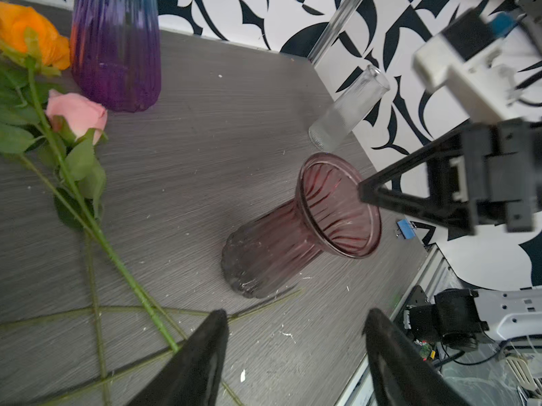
Question: what is distance between the spot at pixel (x=148, y=54) and the spot at pixel (x=172, y=291)
(A) 64.2 cm
(B) 29.7 cm
Answer: B

Question: Please compute the straight-line distance between the spot at pixel (x=57, y=106) and the spot at pixel (x=370, y=229).
(A) 37.8 cm
(B) 21.6 cm
Answer: A

Question: Which object, the spot at pixel (x=257, y=358) or the spot at pixel (x=370, y=229), has more distance to the camera?
(A) the spot at pixel (x=370, y=229)
(B) the spot at pixel (x=257, y=358)
Answer: B

Question: Tell me the distance from the viewpoint to the spot at pixel (x=493, y=47).
(A) 21.1 cm
(B) 14.0 cm
(C) 9.2 cm
(D) 6.1 cm
Answer: B

